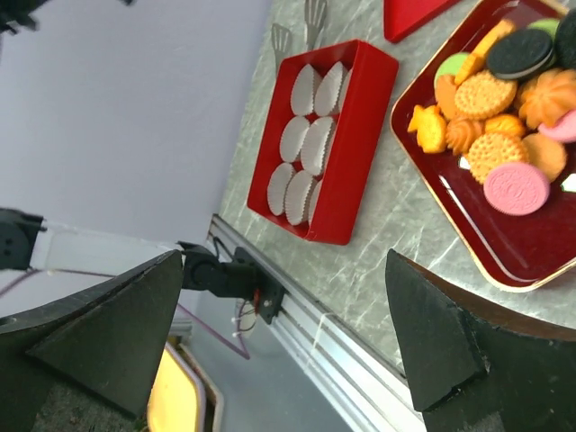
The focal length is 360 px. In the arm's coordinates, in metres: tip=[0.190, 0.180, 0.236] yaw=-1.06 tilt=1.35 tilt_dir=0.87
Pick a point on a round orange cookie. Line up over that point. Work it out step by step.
Round orange cookie: pixel (482, 96)
Where the gripper would land: (535, 282)
Offset right in the picture ≈ -0.005 m
Offset up in the picture ≈ 0.152 m
Picture right, in the arm's axes = (cos(yaw), sin(yaw)) = (cos(-1.06), sin(-1.06)) = (0.489, -0.872)
Picture up, in the arm's axes = (-sin(yaw), cos(yaw)) = (0.872, 0.489)
Move = offset right × picture right + offset up × picture up = -0.005 × (0.489, -0.872) + 0.152 × (0.872, 0.489) = (0.130, 0.079) m
New position = tip + move = (0.190, 0.180) + (0.130, 0.079) = (0.320, 0.259) m
Length of the move = √(0.130² + 0.079²) = 0.152 m
Already lined up (within 0.02 m)? 0.152 ≥ 0.02, so no
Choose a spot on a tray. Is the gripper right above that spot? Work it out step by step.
Tray: pixel (361, 119)
Where the gripper would land: (535, 282)
Offset right in the picture ≈ -0.148 m
Offset up in the picture ≈ 0.201 m
Picture right, in the arm's axes = (cos(yaw), sin(yaw)) = (cos(-1.06), sin(-1.06)) = (0.489, -0.872)
Picture up, in the arm's axes = (-sin(yaw), cos(yaw)) = (0.872, 0.489)
Move = offset right × picture right + offset up × picture up = -0.148 × (0.489, -0.872) + 0.201 × (0.872, 0.489) = (0.103, 0.227) m
New position = tip + move = (0.190, 0.180) + (0.103, 0.227) = (0.293, 0.407) m
Length of the move = √(0.103² + 0.227²) = 0.249 m
Lined up (within 0.02 m)? 0.249 ≥ 0.02, so no
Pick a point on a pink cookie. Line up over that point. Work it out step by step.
Pink cookie: pixel (517, 188)
Where the gripper would land: (535, 282)
Offset right in the picture ≈ 0.002 m
Offset up in the picture ≈ 0.071 m
Picture right, in the arm's axes = (cos(yaw), sin(yaw)) = (cos(-1.06), sin(-1.06)) = (0.489, -0.872)
Picture up, in the arm's axes = (-sin(yaw), cos(yaw)) = (0.872, 0.489)
Move = offset right × picture right + offset up × picture up = 0.002 × (0.489, -0.872) + 0.071 × (0.872, 0.489) = (0.063, 0.033) m
New position = tip + move = (0.190, 0.180) + (0.063, 0.033) = (0.253, 0.213) m
Length of the move = √(0.063² + 0.033²) = 0.071 m
Already lined up (within 0.02 m)? 0.071 ≥ 0.02, so no
